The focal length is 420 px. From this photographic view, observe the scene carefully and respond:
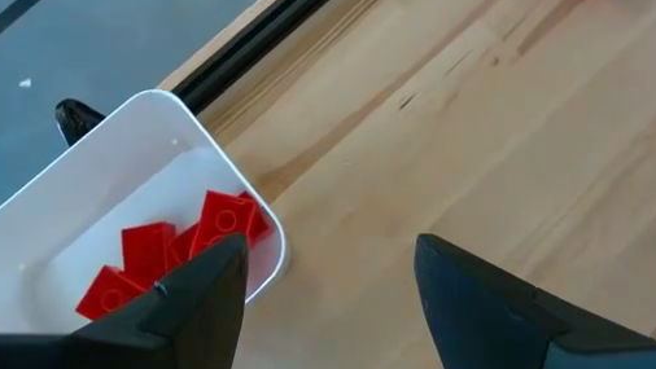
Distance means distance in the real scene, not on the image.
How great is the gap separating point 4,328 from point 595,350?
0.336m

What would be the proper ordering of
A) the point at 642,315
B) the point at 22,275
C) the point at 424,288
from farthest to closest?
1. the point at 22,275
2. the point at 642,315
3. the point at 424,288

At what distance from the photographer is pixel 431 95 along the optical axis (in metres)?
0.305

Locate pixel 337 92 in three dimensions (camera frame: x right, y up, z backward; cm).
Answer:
(0.7, 6.8, -31.3)

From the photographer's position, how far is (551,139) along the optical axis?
0.292 metres

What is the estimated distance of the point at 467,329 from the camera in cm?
8.4

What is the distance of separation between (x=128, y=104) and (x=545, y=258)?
275 mm

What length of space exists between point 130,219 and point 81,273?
54mm

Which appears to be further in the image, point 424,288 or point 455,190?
point 455,190

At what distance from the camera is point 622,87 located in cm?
29.6

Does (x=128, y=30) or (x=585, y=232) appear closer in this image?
(x=585, y=232)

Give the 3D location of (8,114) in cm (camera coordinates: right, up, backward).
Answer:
(-107.9, 23.7, -133.4)

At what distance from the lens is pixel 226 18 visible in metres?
1.346

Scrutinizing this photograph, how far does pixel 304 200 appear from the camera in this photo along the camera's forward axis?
29.8cm

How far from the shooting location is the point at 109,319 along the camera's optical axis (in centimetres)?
6.1

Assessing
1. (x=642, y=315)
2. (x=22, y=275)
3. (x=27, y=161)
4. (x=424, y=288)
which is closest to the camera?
(x=424, y=288)

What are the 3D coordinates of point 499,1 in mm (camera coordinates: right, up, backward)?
(127, 136, -318)

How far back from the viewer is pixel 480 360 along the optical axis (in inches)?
3.16

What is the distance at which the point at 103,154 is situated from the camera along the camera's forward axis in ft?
0.855

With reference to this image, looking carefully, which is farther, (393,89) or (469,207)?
(393,89)

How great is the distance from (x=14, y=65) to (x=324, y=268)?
1612 millimetres

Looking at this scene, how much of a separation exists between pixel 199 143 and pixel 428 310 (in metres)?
0.251

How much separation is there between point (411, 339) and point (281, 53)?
0.228 m
